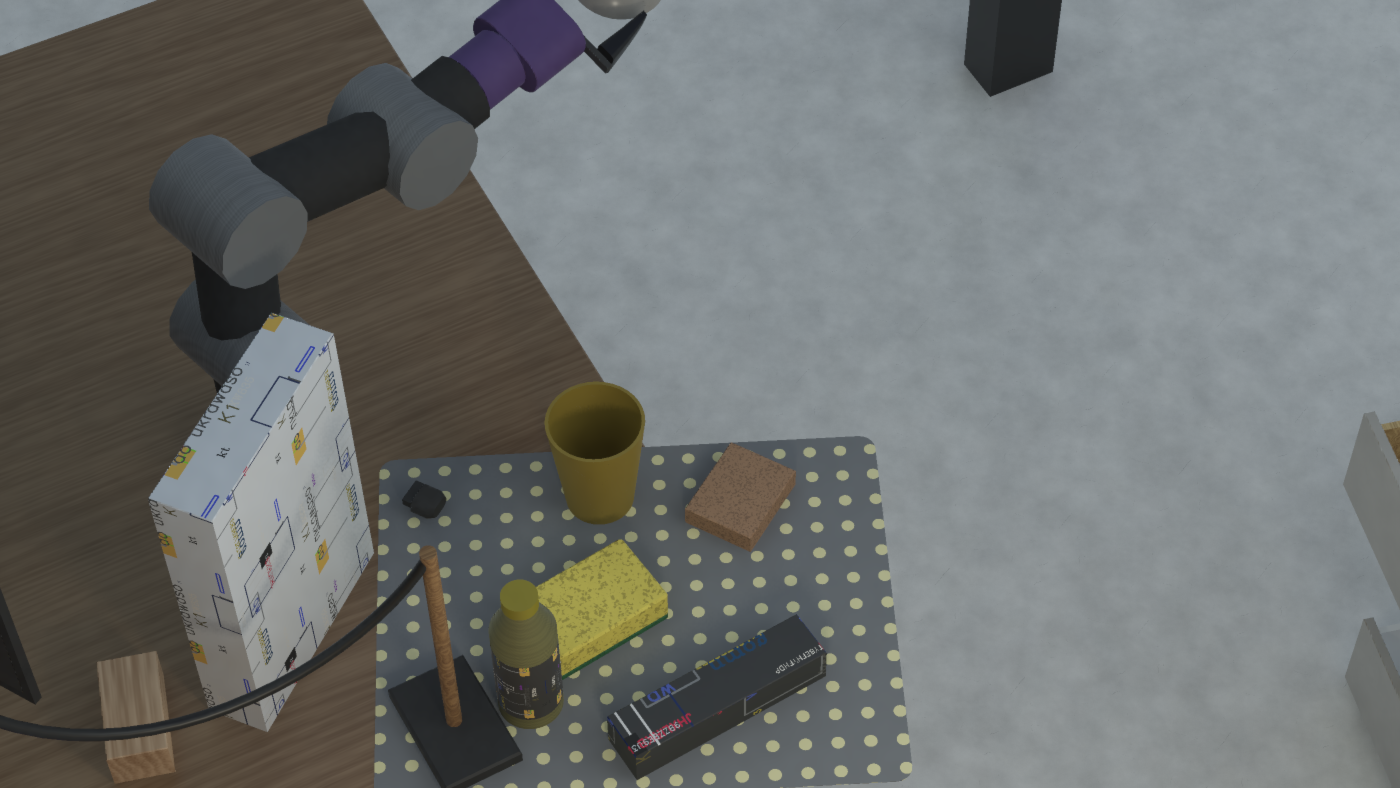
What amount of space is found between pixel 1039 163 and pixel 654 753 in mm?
1790

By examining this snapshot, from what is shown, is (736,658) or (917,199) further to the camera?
(917,199)

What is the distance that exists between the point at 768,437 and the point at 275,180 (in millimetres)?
1435

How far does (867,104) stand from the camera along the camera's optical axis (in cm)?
392.8

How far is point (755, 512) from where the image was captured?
2399 millimetres

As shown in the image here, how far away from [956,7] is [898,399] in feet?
2.358

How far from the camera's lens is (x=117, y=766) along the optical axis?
7.381 ft

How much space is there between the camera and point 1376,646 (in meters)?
3.215

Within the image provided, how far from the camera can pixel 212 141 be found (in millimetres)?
2229

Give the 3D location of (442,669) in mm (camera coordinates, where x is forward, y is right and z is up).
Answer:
(2211, -203, -217)

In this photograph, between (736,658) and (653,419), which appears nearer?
(736,658)

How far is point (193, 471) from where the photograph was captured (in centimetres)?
208.5

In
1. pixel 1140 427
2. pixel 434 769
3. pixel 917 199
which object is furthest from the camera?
pixel 917 199

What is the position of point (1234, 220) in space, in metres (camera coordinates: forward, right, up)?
(3.790, 0.723, 0.235)

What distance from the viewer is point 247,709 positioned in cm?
227.9

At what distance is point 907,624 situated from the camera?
3.403m

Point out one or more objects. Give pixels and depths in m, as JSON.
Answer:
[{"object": "bottle", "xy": [526, 658], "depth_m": 2.210}, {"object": "plug", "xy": [424, 500], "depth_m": 2.415}]

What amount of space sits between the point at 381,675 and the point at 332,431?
0.231m
